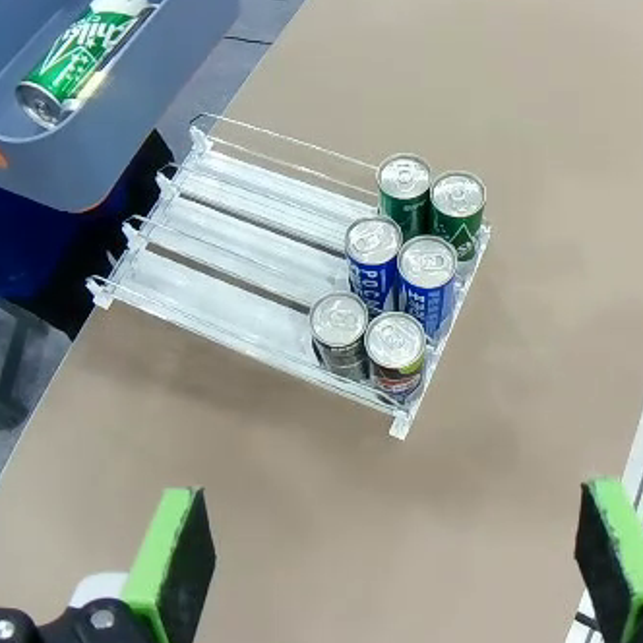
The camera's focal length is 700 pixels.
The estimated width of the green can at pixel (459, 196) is 0.04m.
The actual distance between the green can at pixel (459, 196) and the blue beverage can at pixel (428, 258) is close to 0.07m.
